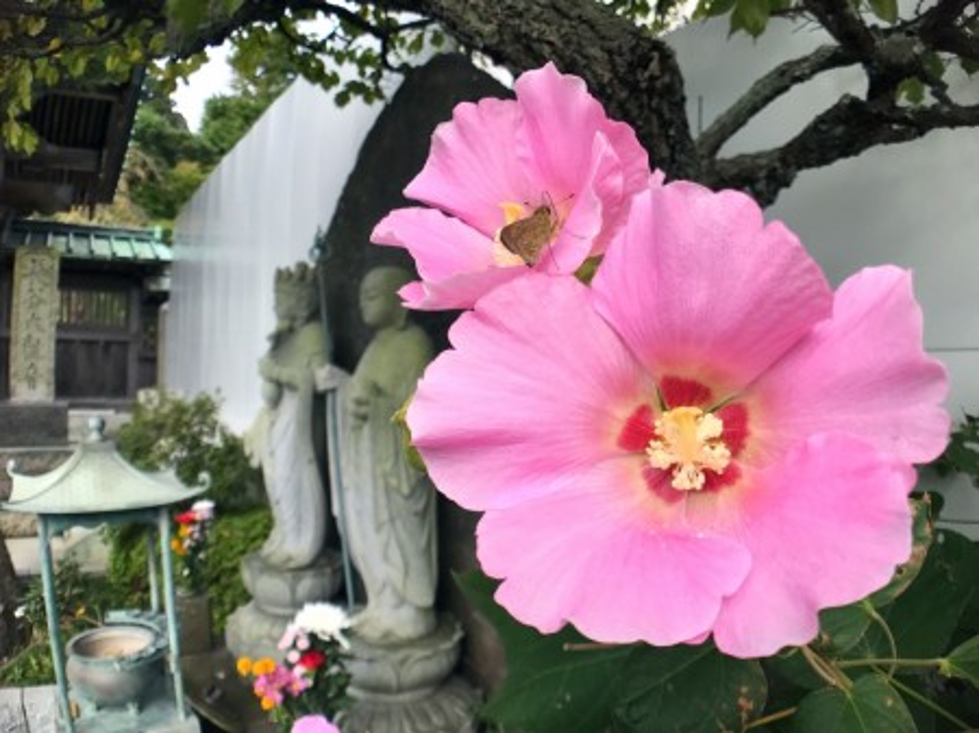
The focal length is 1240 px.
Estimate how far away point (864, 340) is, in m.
0.275
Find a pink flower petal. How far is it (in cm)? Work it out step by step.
Position in the image: (610, 562)
Endpoints: (479, 540), (738, 584)
Apparent size = √((738 - 479)² + (584 - 540)²) = 263 px
Actual size ≈ 5.8 cm
Depth = focal length · actual size / apparent size = 1240 · 5.8 / 263 = 27.3 cm
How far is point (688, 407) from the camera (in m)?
0.282
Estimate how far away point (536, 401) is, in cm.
27.8
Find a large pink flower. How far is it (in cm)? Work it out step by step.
Position in the image: (688, 431)
Endpoints: (427, 457), (940, 401)
Apparent size = √((940 - 427)² + (457 - 401)²) = 516 px
Actual size ≈ 11.5 cm
Depth = focal length · actual size / apparent size = 1240 · 11.5 / 516 = 27.6 cm
